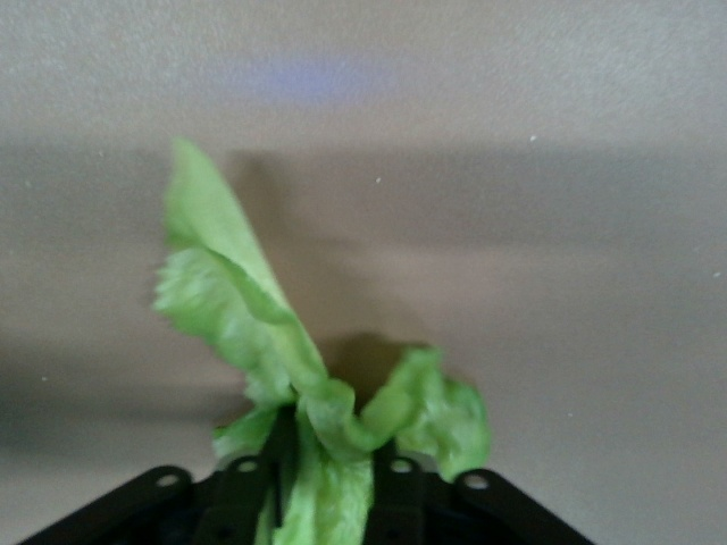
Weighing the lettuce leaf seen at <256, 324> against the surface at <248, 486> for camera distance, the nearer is the surface at <248, 486>.
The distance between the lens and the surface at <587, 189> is 13.9 centimetres.
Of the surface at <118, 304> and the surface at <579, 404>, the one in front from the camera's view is the surface at <118, 304>.
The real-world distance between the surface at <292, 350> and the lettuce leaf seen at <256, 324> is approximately 1.3 centimetres.
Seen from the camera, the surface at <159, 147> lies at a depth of 12.6 centimetres.
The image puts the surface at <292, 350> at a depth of 12.9 centimetres.
